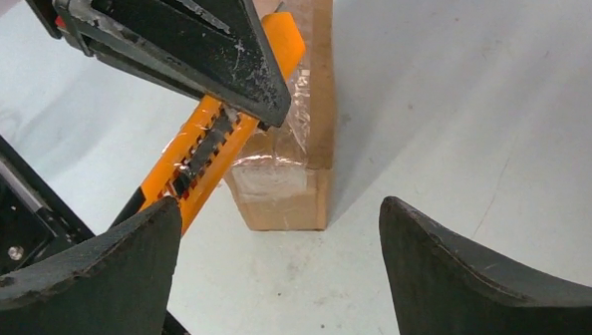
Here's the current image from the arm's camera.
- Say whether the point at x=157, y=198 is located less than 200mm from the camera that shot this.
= Yes
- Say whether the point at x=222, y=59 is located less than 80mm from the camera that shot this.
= No
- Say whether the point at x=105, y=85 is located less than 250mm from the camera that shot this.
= No
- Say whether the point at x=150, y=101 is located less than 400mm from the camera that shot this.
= No
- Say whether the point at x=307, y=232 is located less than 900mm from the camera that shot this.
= Yes
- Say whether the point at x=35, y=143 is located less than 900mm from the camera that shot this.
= Yes
